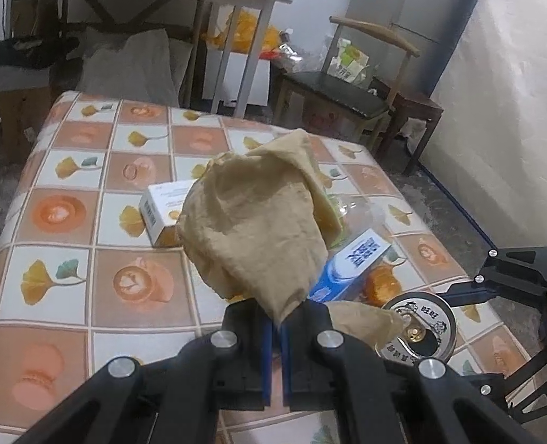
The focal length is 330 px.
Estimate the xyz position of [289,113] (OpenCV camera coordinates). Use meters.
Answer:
(0.083, -0.543, 1.584)

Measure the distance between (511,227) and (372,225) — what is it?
1370mm

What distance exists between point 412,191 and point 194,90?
49.93 inches

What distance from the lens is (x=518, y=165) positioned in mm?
1255

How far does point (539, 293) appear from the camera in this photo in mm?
173

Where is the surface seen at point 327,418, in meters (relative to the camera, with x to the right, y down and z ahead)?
(0.045, 0.169, 0.242)

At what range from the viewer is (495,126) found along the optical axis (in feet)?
4.502

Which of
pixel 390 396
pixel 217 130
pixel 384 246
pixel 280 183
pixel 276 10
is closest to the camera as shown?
pixel 390 396

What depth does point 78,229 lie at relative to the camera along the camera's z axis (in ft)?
1.031

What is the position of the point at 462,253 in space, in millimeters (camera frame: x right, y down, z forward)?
(848, 157, 1299)

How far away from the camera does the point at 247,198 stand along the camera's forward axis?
106mm

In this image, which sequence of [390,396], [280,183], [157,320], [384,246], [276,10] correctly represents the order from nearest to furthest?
[390,396] → [280,183] → [157,320] → [384,246] → [276,10]

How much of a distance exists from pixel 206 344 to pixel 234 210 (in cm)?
4.4

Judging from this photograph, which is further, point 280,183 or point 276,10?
point 276,10

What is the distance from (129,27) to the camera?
134.0cm

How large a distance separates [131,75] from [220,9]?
3.243ft

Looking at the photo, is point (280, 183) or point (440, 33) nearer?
point (280, 183)

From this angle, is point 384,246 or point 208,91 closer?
point 384,246

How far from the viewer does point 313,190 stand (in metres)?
0.108

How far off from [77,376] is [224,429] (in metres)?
0.122

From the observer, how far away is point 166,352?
0.826ft

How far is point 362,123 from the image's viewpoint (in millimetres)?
1103

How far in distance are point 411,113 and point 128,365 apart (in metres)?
1.582
